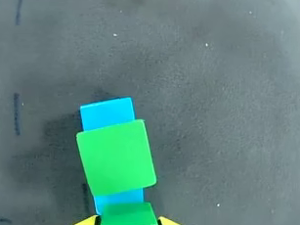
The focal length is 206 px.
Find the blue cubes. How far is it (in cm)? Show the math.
Pixel: (107, 114)
Edge pixels: (81, 118), (133, 107)
Size in pixels = √((133 − 81)² + (118 − 107)²) = 53 px
Real size ≈ 3.0 cm
Distance = focal length × real size ÷ size in pixels = 206 × 3.0 ÷ 53 = 11.7 cm
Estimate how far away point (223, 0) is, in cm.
14.6
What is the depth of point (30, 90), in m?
0.138
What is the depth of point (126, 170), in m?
0.089
